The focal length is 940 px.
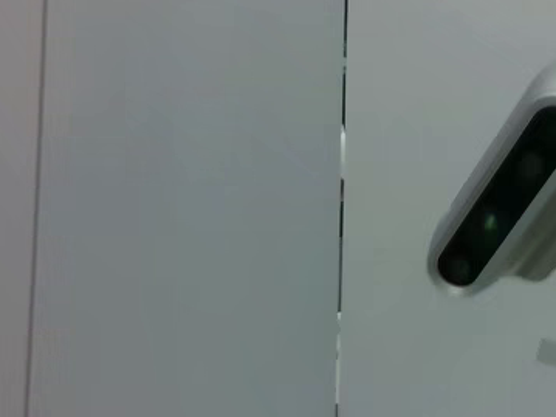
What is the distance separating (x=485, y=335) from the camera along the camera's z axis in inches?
31.91

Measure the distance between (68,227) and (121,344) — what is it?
0.286 ft

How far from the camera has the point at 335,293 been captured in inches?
34.36

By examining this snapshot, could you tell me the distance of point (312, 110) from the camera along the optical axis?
2.789 feet

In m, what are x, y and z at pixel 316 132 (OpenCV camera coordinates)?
(0.035, -0.068, 0.854)

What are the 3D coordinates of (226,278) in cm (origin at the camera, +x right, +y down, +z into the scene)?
(-3.9, 5.3, 71.5)

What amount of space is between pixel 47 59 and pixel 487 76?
1.376ft

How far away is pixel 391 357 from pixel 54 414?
377mm

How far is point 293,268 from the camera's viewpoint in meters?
0.806

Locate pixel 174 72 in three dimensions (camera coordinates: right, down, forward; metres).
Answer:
(-0.072, -0.095, 0.673)

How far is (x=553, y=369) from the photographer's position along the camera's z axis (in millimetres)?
782

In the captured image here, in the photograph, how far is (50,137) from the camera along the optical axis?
56.2cm

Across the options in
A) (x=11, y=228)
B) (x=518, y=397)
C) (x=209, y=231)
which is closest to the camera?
(x=11, y=228)

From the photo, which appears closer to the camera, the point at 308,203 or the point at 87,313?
the point at 87,313

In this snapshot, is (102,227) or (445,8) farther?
(445,8)

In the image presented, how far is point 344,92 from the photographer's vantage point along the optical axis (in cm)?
89.1

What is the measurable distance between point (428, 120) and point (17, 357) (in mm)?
461

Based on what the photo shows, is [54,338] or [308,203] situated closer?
[54,338]

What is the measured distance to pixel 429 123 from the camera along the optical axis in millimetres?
855

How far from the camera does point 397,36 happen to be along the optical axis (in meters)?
0.877

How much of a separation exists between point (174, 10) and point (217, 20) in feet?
0.176

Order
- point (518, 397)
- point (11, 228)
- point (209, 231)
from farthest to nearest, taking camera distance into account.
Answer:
1. point (518, 397)
2. point (209, 231)
3. point (11, 228)

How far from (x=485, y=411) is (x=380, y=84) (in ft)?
1.023
